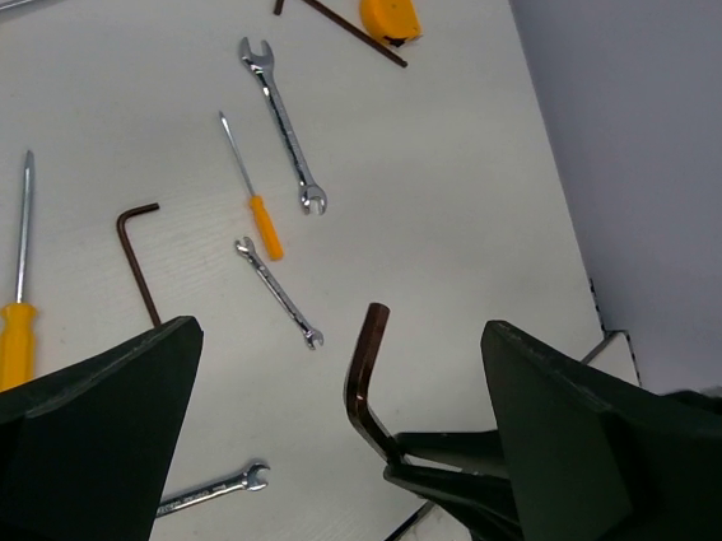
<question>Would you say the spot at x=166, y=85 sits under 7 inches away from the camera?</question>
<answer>No.</answer>
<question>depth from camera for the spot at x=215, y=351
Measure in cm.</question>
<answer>Maybe 35.4 centimeters.</answer>
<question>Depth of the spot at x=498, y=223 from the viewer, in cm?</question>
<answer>Roughly 56.3 centimeters.</answer>
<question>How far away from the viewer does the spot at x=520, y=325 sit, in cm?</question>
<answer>Approximately 56.9 centimeters.</answer>
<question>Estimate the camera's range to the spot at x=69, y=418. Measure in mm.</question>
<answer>83 millimeters from the camera.</answer>
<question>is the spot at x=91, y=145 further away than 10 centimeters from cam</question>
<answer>Yes.</answer>
